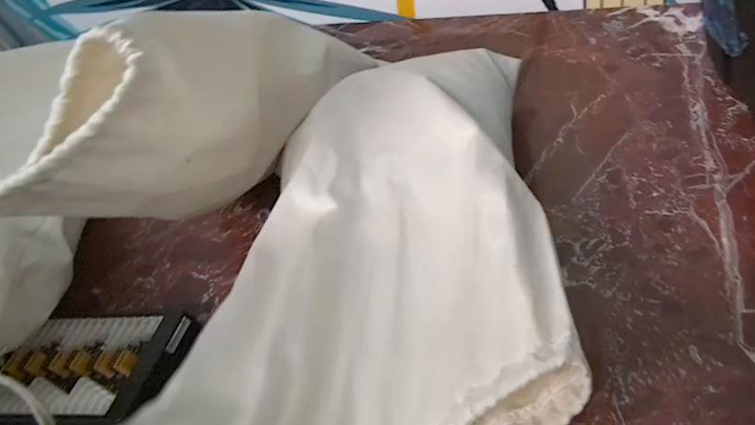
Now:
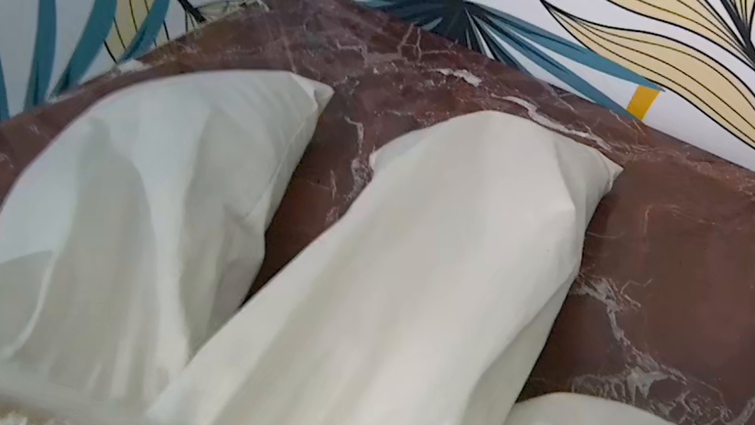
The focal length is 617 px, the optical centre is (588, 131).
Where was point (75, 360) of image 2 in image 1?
out of view
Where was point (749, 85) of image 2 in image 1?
out of view
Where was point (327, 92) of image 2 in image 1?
hidden
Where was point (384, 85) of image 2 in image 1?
hidden
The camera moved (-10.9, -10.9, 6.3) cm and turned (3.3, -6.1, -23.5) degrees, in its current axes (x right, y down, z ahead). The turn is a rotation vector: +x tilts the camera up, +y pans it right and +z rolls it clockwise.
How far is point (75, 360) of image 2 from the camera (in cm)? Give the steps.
Same point in image 1: out of view, so can't triangulate
Depth ≈ 26.7 cm
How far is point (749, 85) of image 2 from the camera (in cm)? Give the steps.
Same point in image 1: out of view, so can't triangulate
Depth ≈ 49.8 cm
